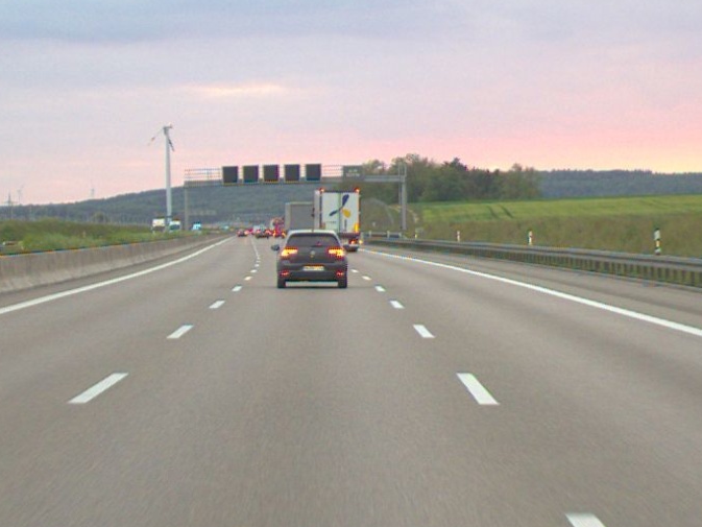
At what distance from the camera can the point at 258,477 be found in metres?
21.0

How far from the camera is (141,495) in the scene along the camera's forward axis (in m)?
19.7

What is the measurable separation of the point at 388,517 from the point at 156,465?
3.81 meters

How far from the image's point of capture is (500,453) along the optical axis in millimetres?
23163

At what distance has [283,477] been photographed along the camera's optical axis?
20.9m

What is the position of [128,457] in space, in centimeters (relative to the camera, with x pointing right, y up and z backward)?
(-142, -123, -2286)

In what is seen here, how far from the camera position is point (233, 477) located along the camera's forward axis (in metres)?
20.9

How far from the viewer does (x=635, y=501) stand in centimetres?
1918

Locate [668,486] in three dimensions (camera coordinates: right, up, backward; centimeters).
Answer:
(181, -127, -2039)

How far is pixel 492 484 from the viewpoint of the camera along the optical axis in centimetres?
2047

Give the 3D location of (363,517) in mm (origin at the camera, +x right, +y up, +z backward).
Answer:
(63, -1291, -18331)

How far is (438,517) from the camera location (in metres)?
18.4

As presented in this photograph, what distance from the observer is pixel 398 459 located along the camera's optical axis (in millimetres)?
22730
